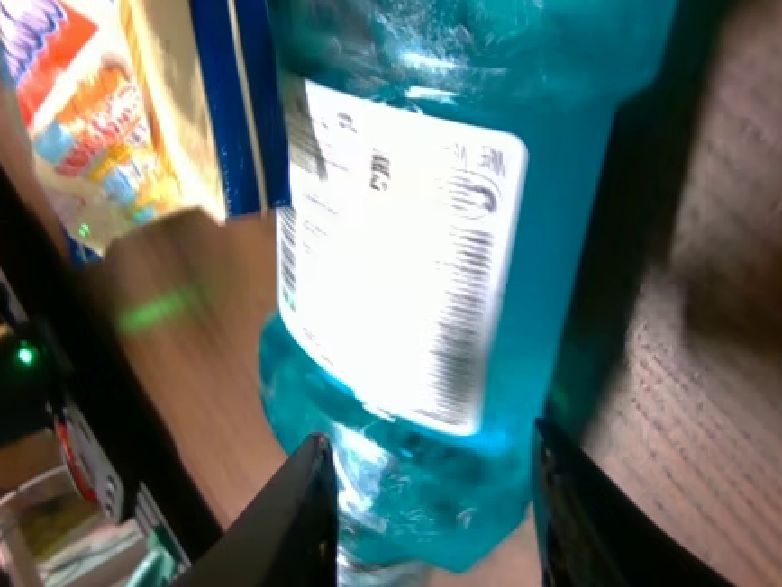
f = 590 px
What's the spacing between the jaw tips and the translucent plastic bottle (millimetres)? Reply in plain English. approx 66 mm
